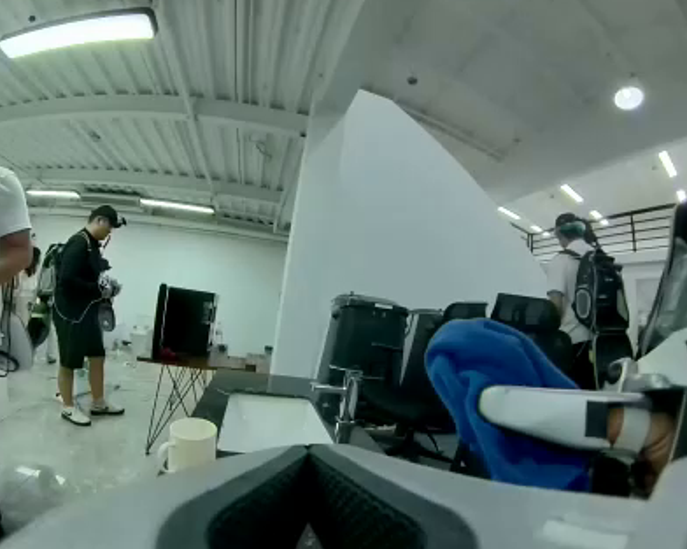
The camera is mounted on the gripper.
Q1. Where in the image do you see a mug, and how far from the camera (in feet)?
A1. 188,444, 1.1 ft

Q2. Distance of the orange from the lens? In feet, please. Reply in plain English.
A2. I don't see any orange in this image.

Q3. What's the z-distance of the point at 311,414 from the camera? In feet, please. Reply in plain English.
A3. Around 2.7 ft.

